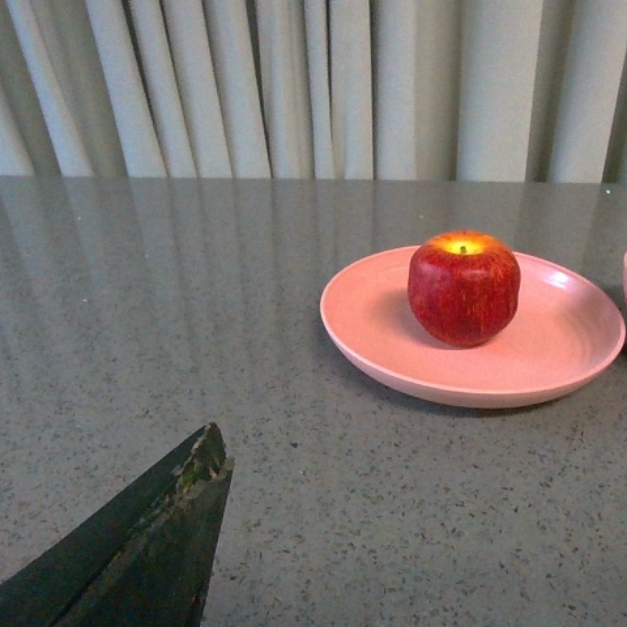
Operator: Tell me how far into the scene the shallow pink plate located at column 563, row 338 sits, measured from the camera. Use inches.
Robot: Its depth is about 14 inches.
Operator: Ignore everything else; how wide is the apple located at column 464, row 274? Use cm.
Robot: Around 7 centimetres across.
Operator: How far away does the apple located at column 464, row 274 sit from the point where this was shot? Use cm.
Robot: Estimated at 30 centimetres.
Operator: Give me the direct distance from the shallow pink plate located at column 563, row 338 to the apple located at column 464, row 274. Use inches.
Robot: Roughly 4 inches.
